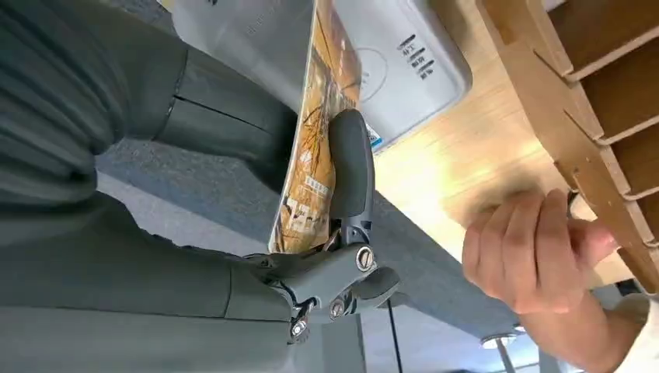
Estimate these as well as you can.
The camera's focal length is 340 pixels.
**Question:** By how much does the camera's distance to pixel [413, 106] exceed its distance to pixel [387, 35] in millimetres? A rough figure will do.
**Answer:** 28

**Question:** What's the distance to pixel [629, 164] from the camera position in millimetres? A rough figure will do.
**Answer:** 120

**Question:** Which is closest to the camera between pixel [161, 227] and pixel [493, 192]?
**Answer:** pixel [493, 192]

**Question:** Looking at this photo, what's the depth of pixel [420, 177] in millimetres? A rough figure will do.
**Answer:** 259

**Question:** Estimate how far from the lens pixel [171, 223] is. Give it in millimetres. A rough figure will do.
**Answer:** 1542

